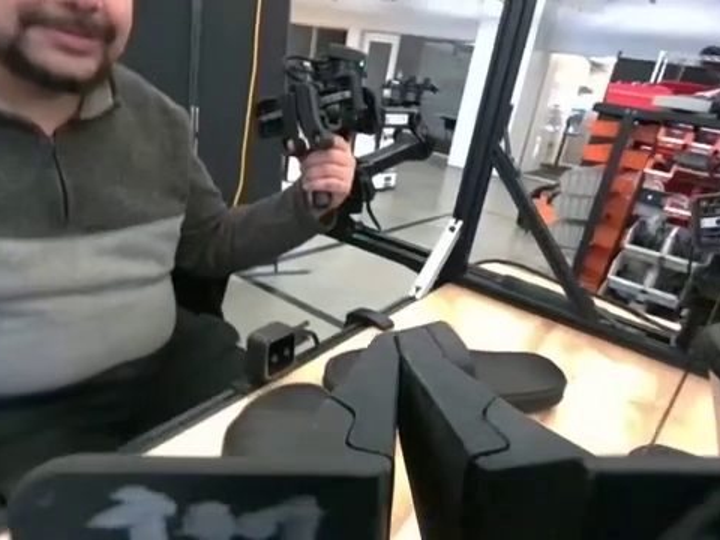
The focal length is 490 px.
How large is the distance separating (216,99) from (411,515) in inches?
88.36

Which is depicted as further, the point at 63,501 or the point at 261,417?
the point at 261,417

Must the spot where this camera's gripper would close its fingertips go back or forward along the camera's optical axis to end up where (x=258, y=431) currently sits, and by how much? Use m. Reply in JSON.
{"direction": "forward", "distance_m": 0.216}

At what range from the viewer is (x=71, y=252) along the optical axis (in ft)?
1.63

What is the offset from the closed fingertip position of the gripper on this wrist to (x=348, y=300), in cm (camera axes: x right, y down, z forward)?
(-6.9, 14.2, 243.1)

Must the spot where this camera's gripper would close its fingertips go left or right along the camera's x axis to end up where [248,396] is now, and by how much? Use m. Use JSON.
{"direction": "left", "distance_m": 0.112}

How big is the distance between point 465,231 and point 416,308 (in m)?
0.16

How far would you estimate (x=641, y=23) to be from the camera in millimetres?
3958

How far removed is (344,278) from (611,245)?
1387mm

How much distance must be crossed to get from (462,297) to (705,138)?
1.77m

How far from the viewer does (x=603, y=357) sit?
64.7cm

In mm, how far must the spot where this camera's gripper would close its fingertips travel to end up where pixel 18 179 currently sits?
480

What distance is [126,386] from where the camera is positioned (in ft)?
2.04

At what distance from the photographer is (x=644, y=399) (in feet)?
1.84

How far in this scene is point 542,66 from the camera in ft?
15.04

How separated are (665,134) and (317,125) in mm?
2060

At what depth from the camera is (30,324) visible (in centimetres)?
49.6

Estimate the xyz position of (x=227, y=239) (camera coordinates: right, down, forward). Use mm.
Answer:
(-207, -48, 748)

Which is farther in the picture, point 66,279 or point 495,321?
point 495,321

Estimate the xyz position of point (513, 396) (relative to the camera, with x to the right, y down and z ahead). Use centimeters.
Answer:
(15.0, 12.4, 47.8)

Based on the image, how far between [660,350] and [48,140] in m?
0.77

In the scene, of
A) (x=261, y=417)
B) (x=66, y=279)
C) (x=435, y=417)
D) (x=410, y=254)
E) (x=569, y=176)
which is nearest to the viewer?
(x=435, y=417)

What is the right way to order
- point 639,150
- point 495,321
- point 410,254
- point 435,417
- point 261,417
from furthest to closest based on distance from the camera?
point 639,150 > point 410,254 > point 495,321 > point 261,417 > point 435,417

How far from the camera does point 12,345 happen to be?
490 millimetres

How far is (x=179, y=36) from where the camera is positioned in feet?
6.70

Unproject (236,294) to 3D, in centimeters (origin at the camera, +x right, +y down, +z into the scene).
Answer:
(-62.3, 12.4, 241.3)

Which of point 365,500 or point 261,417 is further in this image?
point 261,417
